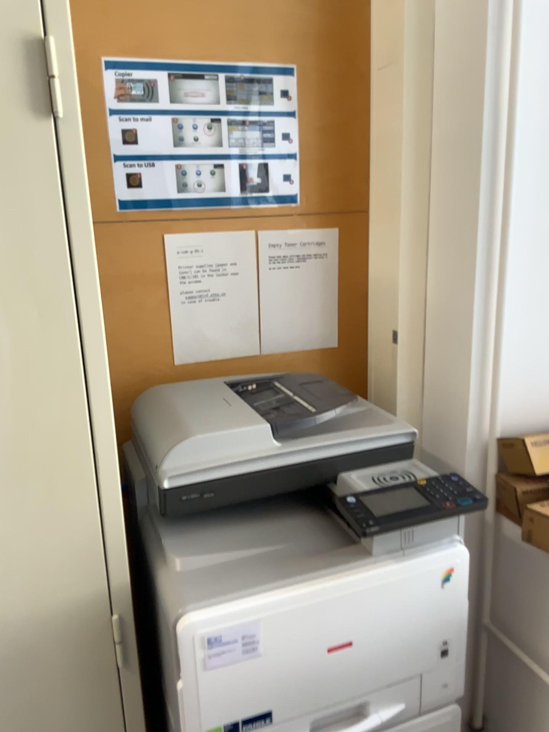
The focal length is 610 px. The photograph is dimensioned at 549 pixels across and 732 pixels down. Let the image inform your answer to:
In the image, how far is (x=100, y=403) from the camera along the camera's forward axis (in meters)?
0.85

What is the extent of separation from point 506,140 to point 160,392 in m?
0.79

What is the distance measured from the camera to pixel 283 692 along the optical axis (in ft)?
3.02

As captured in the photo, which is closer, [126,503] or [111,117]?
[126,503]

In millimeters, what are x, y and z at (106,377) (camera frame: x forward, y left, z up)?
(854, 236, -27)

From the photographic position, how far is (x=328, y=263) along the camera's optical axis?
1.48 metres

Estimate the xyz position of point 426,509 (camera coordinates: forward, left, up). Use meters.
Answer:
(0.91, -0.23, -0.23)

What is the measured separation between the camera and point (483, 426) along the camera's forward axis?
1.23 meters

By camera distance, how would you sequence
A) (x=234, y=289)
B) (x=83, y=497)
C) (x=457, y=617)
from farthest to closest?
(x=234, y=289)
(x=457, y=617)
(x=83, y=497)

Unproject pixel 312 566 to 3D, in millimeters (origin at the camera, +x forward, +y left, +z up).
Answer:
(929, -59, -319)

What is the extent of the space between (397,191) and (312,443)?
597 mm

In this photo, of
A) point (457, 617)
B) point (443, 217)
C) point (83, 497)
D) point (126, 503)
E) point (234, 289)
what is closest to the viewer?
point (83, 497)

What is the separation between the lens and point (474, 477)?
129 cm

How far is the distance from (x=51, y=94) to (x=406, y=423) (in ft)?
3.07

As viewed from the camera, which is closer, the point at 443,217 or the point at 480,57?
the point at 480,57

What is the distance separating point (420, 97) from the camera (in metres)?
1.22

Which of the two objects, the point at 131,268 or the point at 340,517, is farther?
the point at 131,268

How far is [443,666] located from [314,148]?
110 cm

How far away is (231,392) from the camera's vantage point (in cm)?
120

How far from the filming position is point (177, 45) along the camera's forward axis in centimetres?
125

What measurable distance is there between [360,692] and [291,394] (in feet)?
1.70

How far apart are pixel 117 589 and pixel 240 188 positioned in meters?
0.87

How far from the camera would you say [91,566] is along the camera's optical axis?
897mm
